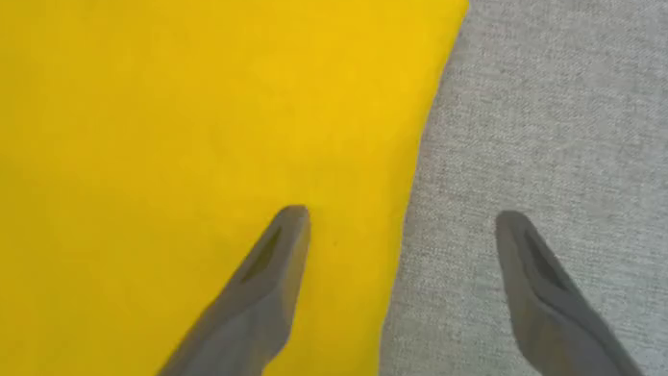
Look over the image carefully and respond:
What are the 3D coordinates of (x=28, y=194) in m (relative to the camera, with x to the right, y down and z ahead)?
(-0.094, 0.002, 0.157)

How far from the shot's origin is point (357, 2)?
14.1cm

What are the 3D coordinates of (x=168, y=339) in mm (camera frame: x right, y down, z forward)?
(-49, 45, 149)

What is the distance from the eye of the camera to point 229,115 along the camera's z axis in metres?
0.146

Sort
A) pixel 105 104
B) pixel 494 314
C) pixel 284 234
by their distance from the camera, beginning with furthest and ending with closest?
pixel 105 104 → pixel 494 314 → pixel 284 234

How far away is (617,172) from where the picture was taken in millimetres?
130

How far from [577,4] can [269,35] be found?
95 millimetres

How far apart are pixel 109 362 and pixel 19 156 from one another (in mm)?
69

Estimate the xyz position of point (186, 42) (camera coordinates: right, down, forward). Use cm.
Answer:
(-4.4, -4.4, 14.9)

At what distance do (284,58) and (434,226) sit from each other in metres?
0.067

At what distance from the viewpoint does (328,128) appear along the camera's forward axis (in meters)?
0.141

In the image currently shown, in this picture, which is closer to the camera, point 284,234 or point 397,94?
point 284,234

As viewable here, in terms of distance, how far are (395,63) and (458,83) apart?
20 mm

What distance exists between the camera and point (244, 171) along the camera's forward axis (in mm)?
146

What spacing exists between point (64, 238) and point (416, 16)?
0.128 m

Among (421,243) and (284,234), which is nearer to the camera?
(284,234)

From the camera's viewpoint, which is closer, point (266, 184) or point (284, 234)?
point (284, 234)

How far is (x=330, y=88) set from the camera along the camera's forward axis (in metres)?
0.141

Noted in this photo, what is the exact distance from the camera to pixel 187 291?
0.487 feet

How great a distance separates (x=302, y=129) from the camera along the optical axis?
5.59 inches

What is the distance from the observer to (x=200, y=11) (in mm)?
149

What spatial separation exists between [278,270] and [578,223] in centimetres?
9.0

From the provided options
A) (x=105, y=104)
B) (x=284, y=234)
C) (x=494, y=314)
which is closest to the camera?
(x=284, y=234)
